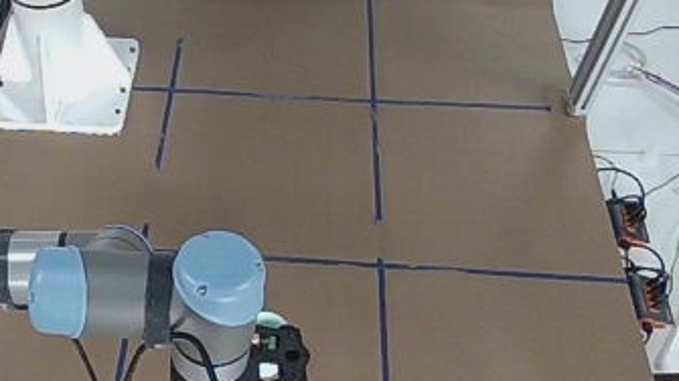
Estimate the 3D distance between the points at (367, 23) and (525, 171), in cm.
50.3
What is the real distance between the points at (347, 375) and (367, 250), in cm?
24.4
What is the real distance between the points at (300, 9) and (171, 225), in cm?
66.4
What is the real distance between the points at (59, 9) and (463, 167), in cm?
76.8
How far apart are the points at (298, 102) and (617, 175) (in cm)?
64.7
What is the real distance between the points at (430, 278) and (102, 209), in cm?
57.1
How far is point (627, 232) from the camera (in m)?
1.38
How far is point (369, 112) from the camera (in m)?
1.45
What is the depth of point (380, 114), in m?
1.45
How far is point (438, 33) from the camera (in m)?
1.59
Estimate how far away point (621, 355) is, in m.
1.15
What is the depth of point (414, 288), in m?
1.22
